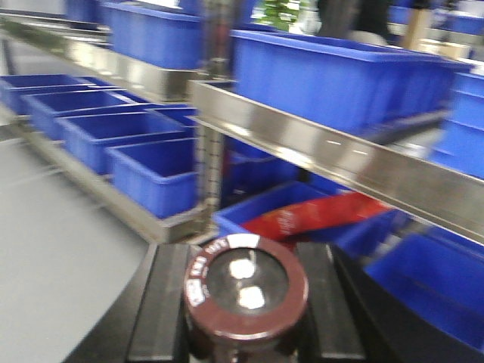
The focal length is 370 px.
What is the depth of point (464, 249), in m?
1.120
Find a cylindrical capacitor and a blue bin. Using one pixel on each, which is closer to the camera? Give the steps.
Cylindrical capacitor: pixel (246, 283), depth ≈ 9.7 cm
Blue bin: pixel (150, 181), depth ≈ 127.3 cm
Compare the depths: 9.7 < 127.3
Closer: cylindrical capacitor
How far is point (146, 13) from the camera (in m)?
1.031
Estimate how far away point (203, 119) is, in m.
0.974
